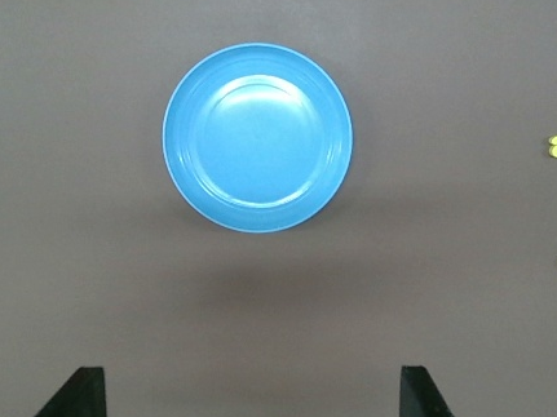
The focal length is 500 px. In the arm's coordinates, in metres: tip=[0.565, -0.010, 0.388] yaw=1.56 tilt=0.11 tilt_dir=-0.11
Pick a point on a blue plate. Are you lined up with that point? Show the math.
Blue plate: pixel (257, 120)
Going straight down, the gripper lands at: (280, 177)
Error right in the image ≈ -0.023 m
Error up in the image ≈ 0.061 m
Image right, in the arm's axes = (cos(yaw), sin(yaw)) = (cos(1.56), sin(1.56)) = (0.011, 1.000)
Image up, in the arm's axes = (-sin(yaw), cos(yaw)) = (-1.000, 0.011)
Move = error right × image right + error up × image up = -0.023 × (0.011, 1.000) + 0.061 × (-1.000, 0.011) = (-0.061, -0.022) m
Goal = tip + move = (0.565, -0.010) + (-0.061, -0.022) = (0.504, -0.032) m
Length of the move = √((-0.061)² + (-0.022)²) = 0.065 m
Lined up (within 0.02 m)? 0.065 ≥ 0.02, so no
